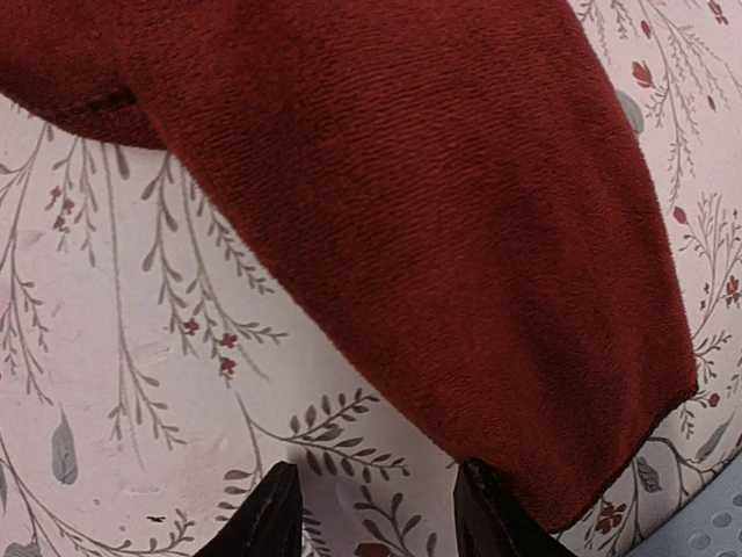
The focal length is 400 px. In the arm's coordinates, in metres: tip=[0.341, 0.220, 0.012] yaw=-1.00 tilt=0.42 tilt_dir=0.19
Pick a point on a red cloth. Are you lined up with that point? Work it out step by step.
Red cloth: pixel (426, 163)
Going straight down, the gripper lands at: (375, 468)
Gap right in the picture ~ 0.010 m
Gap up in the picture ~ 0.075 m
Picture right, in the arm's axes = (cos(yaw), sin(yaw)) = (cos(-1.00), sin(-1.00)) = (0.540, -0.841)
Picture up, in the arm's axes = (-sin(yaw), cos(yaw)) = (0.841, 0.540)
Move = gap right * picture right + gap up * picture up = 0.010 * (0.540, -0.841) + 0.075 * (0.841, 0.540) = (0.068, 0.032) m
Target = tip + move = (0.341, 0.220) + (0.068, 0.032) = (0.409, 0.252) m
Length of the move = sqrt(0.068**2 + 0.032**2) = 0.075 m
Lined up (within 0.02 m)? 0.075 >= 0.02, so no
